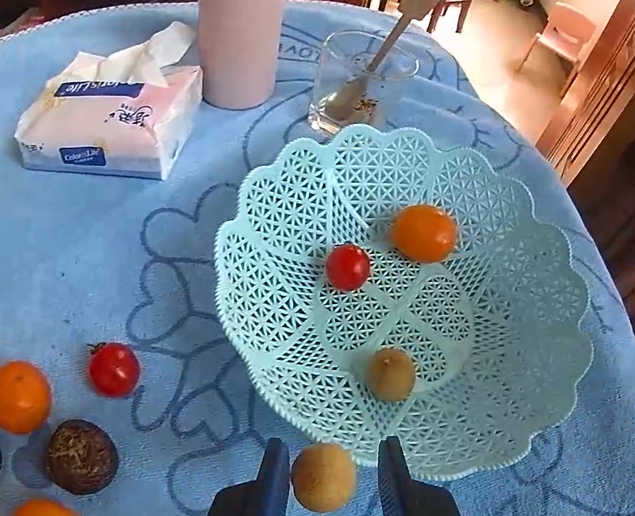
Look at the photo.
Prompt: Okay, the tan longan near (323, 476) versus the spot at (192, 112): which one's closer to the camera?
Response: the tan longan near (323, 476)

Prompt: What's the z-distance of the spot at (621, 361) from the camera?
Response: 0.243 m

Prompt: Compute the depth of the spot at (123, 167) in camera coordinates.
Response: 0.287 m

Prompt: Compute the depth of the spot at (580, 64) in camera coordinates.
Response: 2.006 m

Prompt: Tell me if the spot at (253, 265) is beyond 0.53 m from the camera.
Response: no

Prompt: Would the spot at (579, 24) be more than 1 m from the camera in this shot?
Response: yes

